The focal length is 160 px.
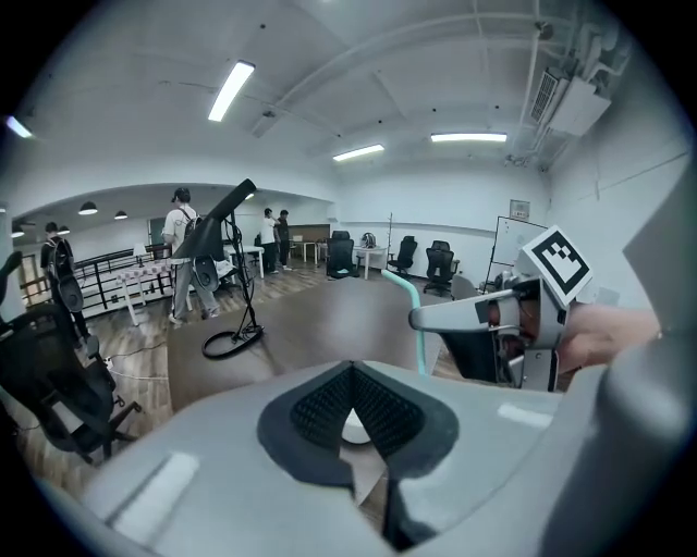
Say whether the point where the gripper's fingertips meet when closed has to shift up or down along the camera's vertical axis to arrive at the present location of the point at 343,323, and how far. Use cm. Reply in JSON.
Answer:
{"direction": "down", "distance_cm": 11.7}

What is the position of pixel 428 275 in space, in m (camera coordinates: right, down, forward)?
(1.526, -0.082, 3.035)

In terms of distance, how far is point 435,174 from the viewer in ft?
10.357

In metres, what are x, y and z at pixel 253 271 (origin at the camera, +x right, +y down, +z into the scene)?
(-2.671, -0.236, 4.150)

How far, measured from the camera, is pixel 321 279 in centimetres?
381.9

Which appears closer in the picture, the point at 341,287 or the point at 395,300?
the point at 395,300

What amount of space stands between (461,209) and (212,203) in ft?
22.614

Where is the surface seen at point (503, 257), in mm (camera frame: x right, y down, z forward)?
(2912, -433, 2447)

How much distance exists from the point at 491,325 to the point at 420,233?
414.8 centimetres

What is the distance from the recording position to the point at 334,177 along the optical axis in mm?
4682

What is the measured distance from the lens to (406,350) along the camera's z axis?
0.474m

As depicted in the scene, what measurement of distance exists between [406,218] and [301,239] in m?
3.977

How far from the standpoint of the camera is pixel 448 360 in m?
1.359

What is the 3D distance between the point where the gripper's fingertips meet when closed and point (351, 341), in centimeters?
43.7

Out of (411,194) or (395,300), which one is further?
(411,194)

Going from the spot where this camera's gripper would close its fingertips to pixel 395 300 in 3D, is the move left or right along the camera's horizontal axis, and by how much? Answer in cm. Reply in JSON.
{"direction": "right", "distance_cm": 23.6}

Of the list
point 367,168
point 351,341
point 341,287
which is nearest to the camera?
point 351,341

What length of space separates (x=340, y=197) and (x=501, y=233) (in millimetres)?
4337

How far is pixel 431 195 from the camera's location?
10.971 ft

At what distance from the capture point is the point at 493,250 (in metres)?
2.486

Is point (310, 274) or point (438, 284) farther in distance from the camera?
point (310, 274)

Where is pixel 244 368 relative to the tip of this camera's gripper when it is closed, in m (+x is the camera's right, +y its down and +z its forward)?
(-0.289, 0.182, 0.253)

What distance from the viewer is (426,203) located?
3.475 m

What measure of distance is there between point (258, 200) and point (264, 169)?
92.07 inches

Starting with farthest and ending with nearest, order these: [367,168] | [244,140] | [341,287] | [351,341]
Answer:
[367,168] → [244,140] → [341,287] → [351,341]

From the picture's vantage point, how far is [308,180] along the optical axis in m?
4.075

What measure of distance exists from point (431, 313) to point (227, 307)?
8.818ft
